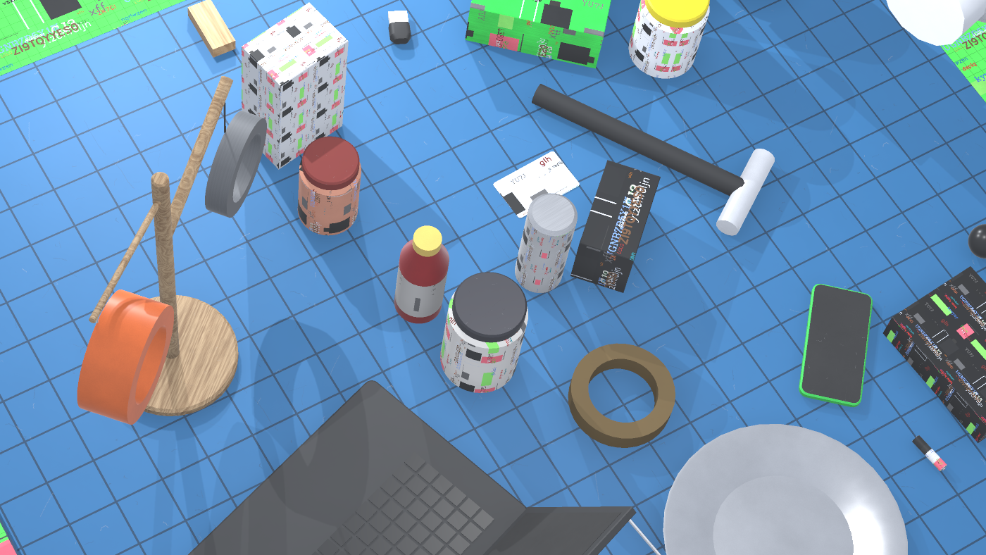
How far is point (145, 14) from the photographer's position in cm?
333.6

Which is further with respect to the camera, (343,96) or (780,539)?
(343,96)

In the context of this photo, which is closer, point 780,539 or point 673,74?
point 780,539

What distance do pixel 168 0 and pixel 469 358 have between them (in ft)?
4.45

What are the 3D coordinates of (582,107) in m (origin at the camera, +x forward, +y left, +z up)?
(2.436, -0.104, 0.196)

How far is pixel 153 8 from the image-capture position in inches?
131.63

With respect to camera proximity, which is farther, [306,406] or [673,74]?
[673,74]

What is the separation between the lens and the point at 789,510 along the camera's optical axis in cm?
223.9

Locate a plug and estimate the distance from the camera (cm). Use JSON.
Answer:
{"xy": [398, 27], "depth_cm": 247.4}

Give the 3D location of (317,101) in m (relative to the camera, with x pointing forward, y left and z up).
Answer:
(2.329, 0.193, 0.194)

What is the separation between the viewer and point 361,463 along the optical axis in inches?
86.88

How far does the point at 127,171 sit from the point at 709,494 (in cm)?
73.8

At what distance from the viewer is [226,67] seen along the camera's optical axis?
2.44 meters

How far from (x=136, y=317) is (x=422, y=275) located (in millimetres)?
408

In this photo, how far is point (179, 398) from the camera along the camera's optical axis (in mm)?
2219

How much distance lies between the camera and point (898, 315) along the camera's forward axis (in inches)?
91.60

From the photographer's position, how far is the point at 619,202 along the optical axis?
7.614 ft

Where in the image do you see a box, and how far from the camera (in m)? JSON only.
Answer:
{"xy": [295, 82], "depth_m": 2.256}

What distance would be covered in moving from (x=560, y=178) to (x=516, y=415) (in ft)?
1.00
